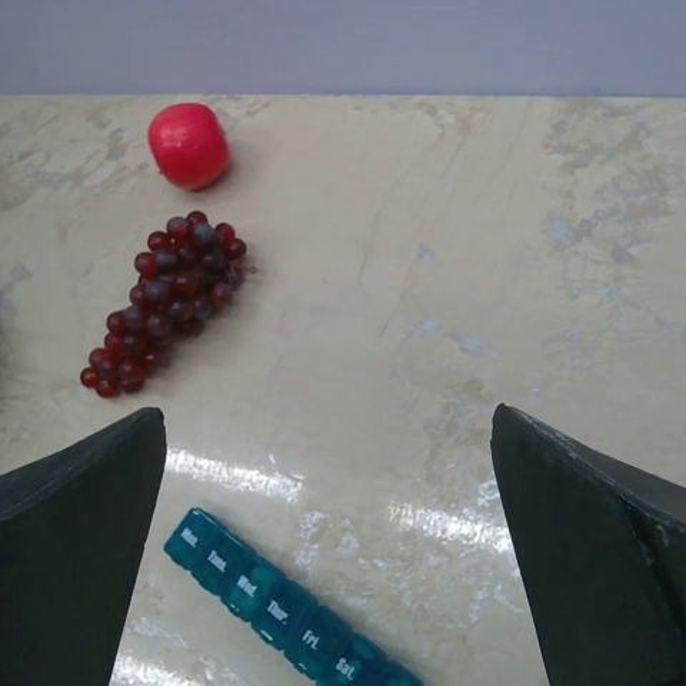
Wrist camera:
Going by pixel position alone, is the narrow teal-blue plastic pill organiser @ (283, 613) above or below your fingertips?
below

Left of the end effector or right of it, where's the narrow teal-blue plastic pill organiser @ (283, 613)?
left

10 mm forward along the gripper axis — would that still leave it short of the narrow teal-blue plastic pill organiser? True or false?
true

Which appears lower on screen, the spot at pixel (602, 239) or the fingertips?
the fingertips

